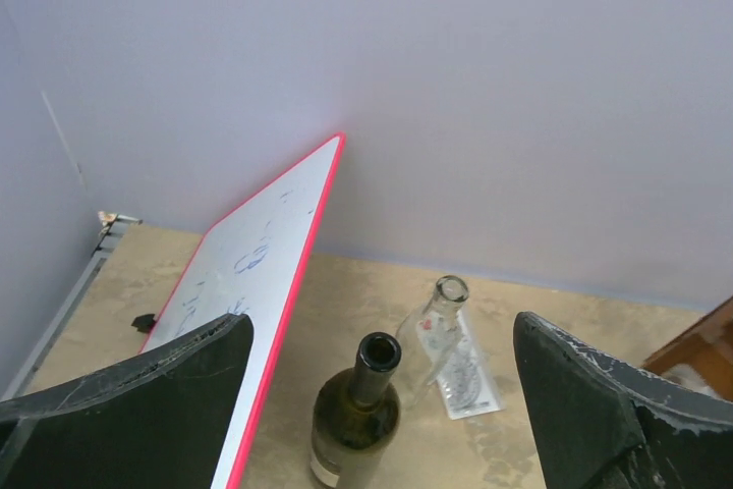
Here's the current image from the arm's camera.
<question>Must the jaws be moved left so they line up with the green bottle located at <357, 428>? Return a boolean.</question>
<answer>true</answer>
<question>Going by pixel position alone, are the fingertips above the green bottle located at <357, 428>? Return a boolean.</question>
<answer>True.</answer>
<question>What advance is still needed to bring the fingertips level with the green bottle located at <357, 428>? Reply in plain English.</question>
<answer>Counting only the direction the gripper points, the green bottle located at <357, 428> is ahead of the jaw tips by 4.7 cm.</answer>
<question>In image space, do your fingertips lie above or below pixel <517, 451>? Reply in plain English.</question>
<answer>The fingertips appear above pixel <517, 451> in the photo.</answer>
